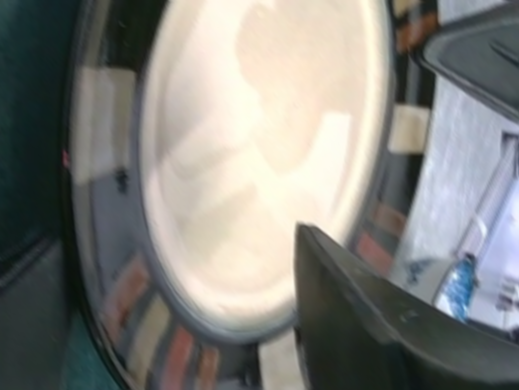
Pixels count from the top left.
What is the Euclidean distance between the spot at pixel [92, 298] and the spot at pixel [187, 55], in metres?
about 0.08 m
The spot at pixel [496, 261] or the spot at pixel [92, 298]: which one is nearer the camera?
the spot at pixel [92, 298]
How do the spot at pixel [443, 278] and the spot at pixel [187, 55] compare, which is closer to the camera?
the spot at pixel [187, 55]
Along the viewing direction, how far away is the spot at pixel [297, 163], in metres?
about 0.24 m
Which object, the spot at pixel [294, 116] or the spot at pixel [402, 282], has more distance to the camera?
the spot at pixel [402, 282]
